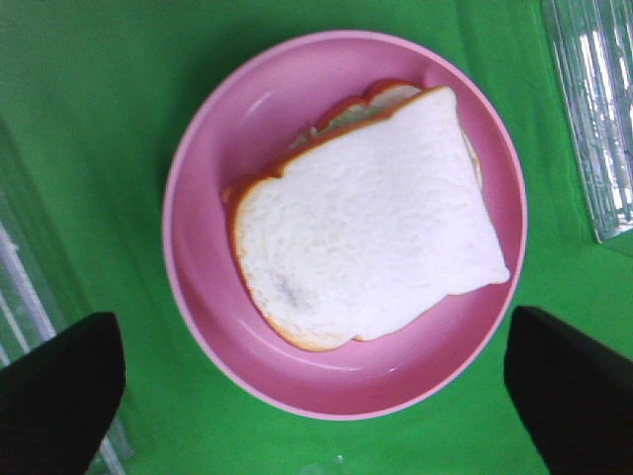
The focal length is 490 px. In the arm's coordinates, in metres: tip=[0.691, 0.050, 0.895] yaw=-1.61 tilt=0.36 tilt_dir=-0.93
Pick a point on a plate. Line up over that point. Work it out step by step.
Plate: pixel (258, 111)
Where the gripper would land: (238, 246)
Gap right in the image ≈ 0.016 m
Gap up in the image ≈ 0.067 m
Image right, in the arm's axes = (cos(yaw), sin(yaw)) = (cos(-1.61), sin(-1.61)) = (-0.039, -0.999)
Image up, in the arm's axes = (-sin(yaw), cos(yaw)) = (0.999, -0.039)
Move = gap right × image right + gap up × image up = 0.016 × (-0.039, -0.999) + 0.067 × (0.999, -0.039) = (0.066, -0.019) m
Target = tip + move = (0.691, 0.050) + (0.066, -0.019) = (0.757, 0.031) m
Distance to move = √(0.066² + (-0.019)²) = 0.069 m
Lined up before the move (within 0.02 m)? 0.069 ≥ 0.02, so no
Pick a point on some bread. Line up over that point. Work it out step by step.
Bread: pixel (368, 228)
Where the gripper would land: (238, 246)
Gap right in the image ≈ 0.065 m
Gap up in the image ≈ 0.009 m
Image right, in the arm's axes = (cos(yaw), sin(yaw)) = (cos(-1.61), sin(-1.61)) = (-0.039, -0.999)
Image up, in the arm's axes = (-sin(yaw), cos(yaw)) = (0.999, -0.039)
Move = gap right × image right + gap up × image up = 0.065 × (-0.039, -0.999) + 0.009 × (0.999, -0.039) = (0.006, -0.065) m
Target = tip + move = (0.691, 0.050) + (0.006, -0.065) = (0.697, -0.015) m
Distance to move = √(0.006² + (-0.065)²) = 0.065 m
Lined up before the move (within 0.02 m)? 0.065 ≥ 0.02, so no
